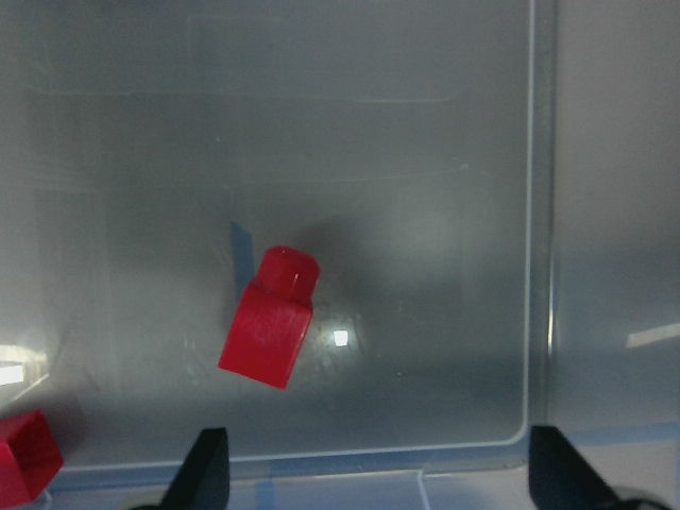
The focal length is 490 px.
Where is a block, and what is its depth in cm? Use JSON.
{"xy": [270, 318], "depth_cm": 20.8}
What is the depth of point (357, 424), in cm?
25.6
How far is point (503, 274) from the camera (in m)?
0.251
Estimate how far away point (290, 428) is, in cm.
25.3
